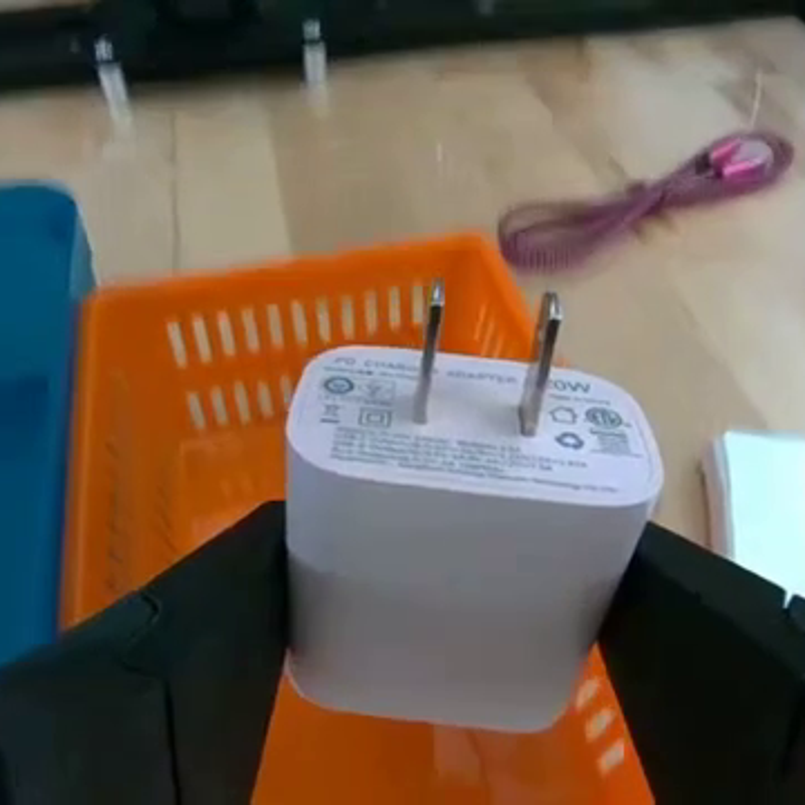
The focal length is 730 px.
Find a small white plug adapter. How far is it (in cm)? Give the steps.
Position in the image: (475, 461)
Endpoints: (290, 494), (644, 522)
Apparent size = √((644 - 290)² + (522 - 494)²) = 355 px
True size ≈ 3.8 cm
Depth = focal length × true size / apparent size = 730 × 3.8 / 355 = 7.8 cm
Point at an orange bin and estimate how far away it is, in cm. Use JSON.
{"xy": [202, 343], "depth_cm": 22.3}
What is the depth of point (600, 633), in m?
0.098
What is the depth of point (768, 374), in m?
0.246
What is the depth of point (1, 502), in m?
0.220
